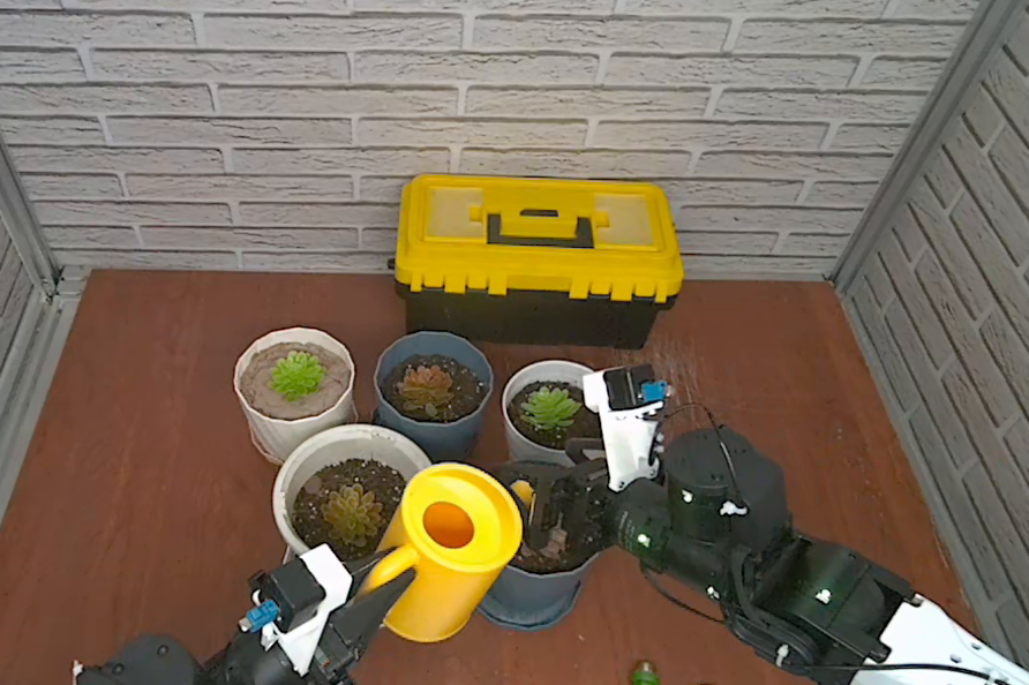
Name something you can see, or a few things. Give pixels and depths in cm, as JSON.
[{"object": "cream faceted pot clay soil", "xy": [292, 383], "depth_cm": 95.2}, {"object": "yellow black toolbox", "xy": [526, 261], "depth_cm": 101.9}, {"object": "green succulent small white pot", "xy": [548, 408], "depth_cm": 95.1}, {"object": "reddish succulent back blue pot", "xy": [425, 388], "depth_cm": 96.6}, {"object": "bright green succulent cream pot", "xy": [298, 375], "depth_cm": 95.6}]
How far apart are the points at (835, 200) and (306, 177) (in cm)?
73.2
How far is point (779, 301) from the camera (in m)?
1.212
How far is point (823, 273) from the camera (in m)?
1.274
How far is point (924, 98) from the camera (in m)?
1.037
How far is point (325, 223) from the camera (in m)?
1.201
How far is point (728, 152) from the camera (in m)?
1.107
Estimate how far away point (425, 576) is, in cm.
61.5
